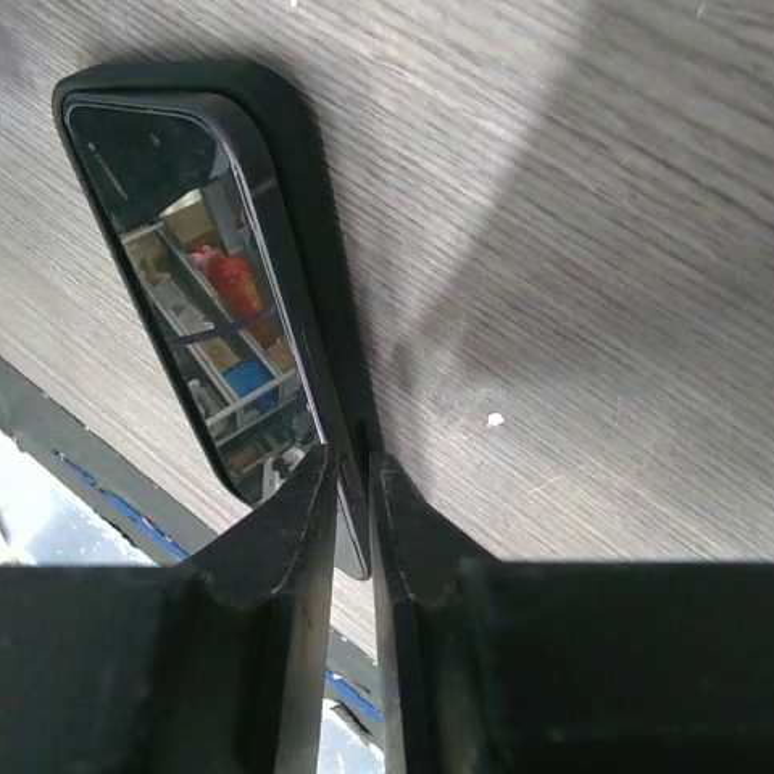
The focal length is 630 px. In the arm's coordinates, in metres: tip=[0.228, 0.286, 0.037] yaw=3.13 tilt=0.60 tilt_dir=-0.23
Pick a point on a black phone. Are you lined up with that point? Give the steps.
Black phone: at (195, 157)
Going straight down, the gripper lands at: (405, 401)
Error right in the picture ~ -0.039 m
Error up in the picture ~ 0.064 m
Picture right, in the arm's axes = (cos(yaw), sin(yaw)) = (cos(3.13), sin(3.13)) = (-1.000, 0.012)
Picture up, in the arm's axes = (-sin(yaw), cos(yaw)) = (-0.012, -1.000)
Move = error right * picture right + error up * picture up = -0.039 * (-1.000, 0.012) + 0.064 * (-0.012, -1.000) = (0.038, -0.064) m
Target = tip + move = (0.228, 0.286) + (0.038, -0.064) = (0.266, 0.222) m
Distance to move = sqrt(0.038**2 + (-0.064)**2) = 0.074 m
Lined up (within 0.02 m)? 0.074 >= 0.02, so no
